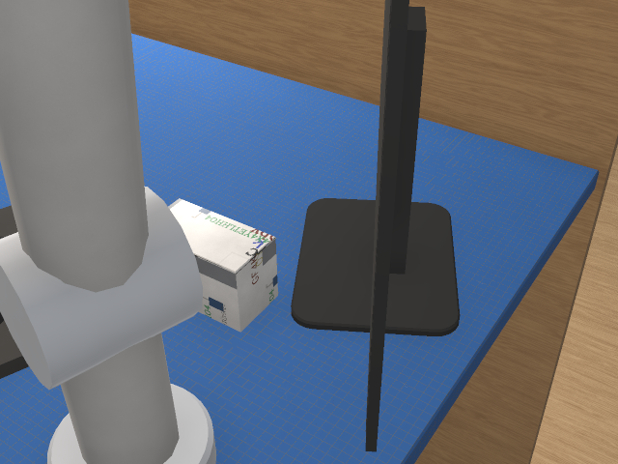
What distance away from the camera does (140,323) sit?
48.3 cm

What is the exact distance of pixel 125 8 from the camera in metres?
0.368

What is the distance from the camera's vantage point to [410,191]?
0.741 metres

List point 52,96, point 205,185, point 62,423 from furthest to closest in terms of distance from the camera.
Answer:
point 205,185 > point 62,423 > point 52,96

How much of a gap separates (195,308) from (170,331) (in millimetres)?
252

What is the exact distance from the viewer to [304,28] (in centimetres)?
113.3

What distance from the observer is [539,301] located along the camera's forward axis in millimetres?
1146

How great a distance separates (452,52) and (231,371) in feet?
1.798

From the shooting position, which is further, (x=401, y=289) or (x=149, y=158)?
(x=149, y=158)

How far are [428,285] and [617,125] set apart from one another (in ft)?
1.152

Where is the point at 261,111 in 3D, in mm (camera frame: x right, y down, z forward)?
(-71, -177, 1117)

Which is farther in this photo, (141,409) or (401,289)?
(401,289)

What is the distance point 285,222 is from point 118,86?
524 millimetres

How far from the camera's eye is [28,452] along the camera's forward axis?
2.096 feet

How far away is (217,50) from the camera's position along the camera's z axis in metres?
1.257

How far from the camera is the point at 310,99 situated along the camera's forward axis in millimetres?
1148

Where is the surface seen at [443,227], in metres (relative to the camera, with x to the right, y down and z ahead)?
(0.155, -0.005, 0.870)
